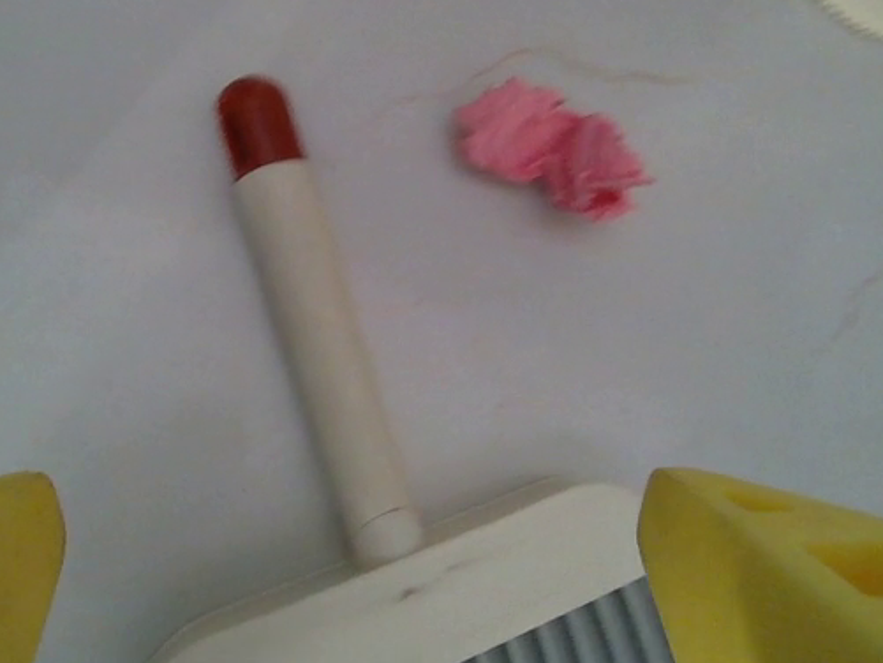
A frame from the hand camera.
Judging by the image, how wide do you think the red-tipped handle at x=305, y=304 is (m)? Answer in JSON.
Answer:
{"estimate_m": 0.024}
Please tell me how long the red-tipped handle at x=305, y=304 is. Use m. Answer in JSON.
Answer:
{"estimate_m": 0.144}
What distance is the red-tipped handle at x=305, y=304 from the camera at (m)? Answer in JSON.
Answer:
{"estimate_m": 0.203}
